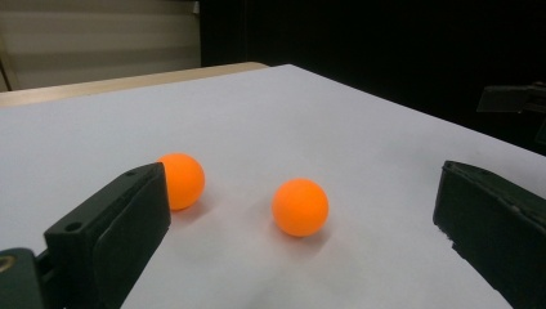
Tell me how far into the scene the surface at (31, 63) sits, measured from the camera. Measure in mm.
~1162 millimeters.

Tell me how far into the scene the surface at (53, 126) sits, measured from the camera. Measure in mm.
~271 millimeters.

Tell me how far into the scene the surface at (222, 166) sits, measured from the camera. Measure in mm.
~260 millimeters.

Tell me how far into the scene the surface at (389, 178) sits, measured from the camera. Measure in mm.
~288 millimeters.

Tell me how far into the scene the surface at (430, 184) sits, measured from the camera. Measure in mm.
~291 millimeters.

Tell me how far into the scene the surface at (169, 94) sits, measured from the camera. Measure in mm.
~380 millimeters.

